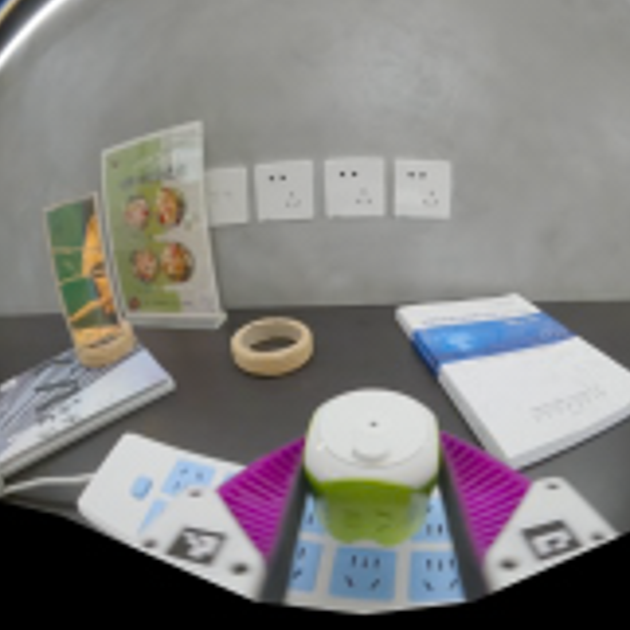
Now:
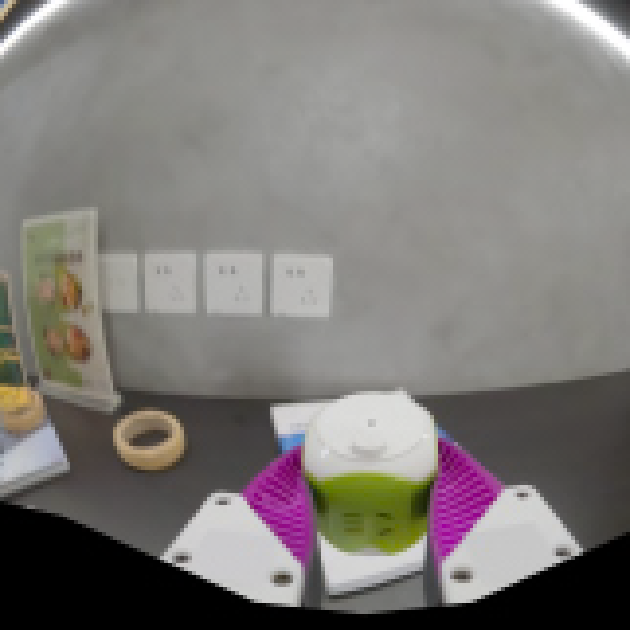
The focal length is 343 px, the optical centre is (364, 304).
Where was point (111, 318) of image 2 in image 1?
[216, 232]
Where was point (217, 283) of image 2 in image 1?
[337, 187]
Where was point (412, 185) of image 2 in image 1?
[516, 100]
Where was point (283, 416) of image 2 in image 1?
[413, 314]
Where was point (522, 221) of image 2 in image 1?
[609, 141]
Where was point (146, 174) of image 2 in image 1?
[254, 88]
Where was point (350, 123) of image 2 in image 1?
[455, 43]
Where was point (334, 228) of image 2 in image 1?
[450, 135]
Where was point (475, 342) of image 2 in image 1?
[576, 251]
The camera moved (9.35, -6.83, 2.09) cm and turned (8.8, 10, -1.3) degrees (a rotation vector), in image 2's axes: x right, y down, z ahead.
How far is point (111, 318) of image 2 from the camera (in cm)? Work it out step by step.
In image 1: (216, 232)
Lens distortion: too large to triangulate
Estimated depth ≈ 44.5 cm
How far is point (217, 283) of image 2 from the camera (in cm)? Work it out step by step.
In image 1: (337, 187)
Lens distortion: too large to triangulate
Estimated depth ≈ 46.8 cm
